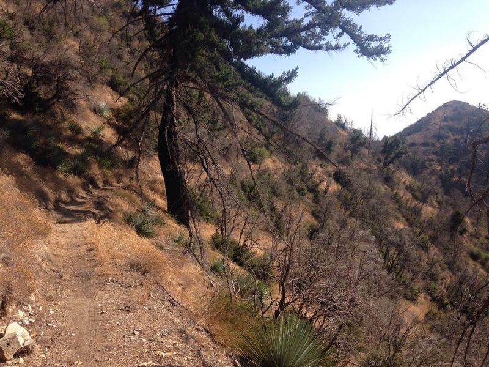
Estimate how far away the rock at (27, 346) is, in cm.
331.1
